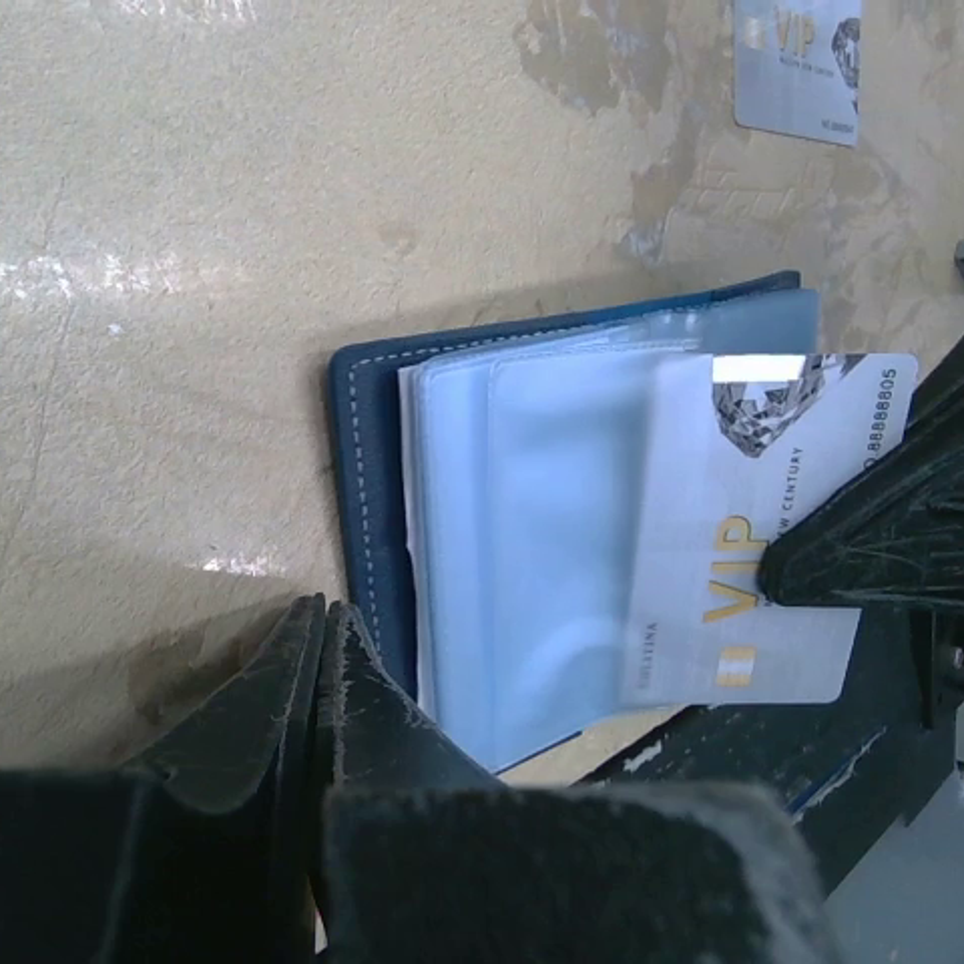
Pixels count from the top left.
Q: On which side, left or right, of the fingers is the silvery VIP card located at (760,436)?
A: Right
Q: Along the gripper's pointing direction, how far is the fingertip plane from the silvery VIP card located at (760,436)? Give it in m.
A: Approx. 0.037 m
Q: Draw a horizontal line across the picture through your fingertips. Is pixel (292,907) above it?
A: No
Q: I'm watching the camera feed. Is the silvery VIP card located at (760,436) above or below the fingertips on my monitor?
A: Above
